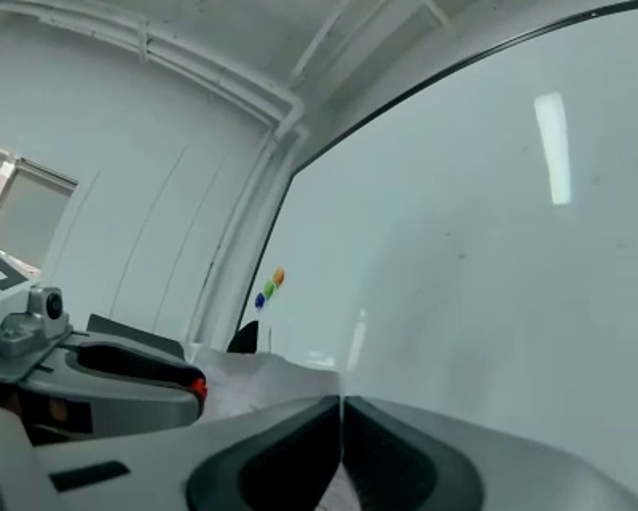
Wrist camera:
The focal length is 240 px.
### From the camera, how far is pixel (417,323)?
Its depth is about 16.7 cm.

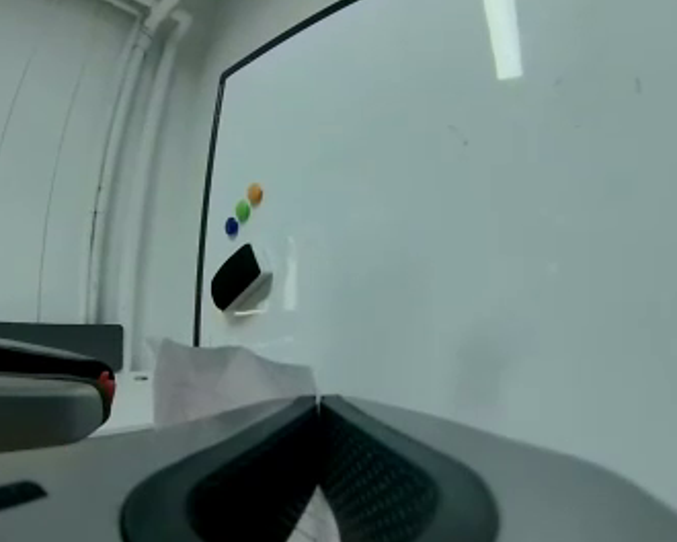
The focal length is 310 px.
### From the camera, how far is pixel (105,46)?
Its depth is about 111.2 cm.

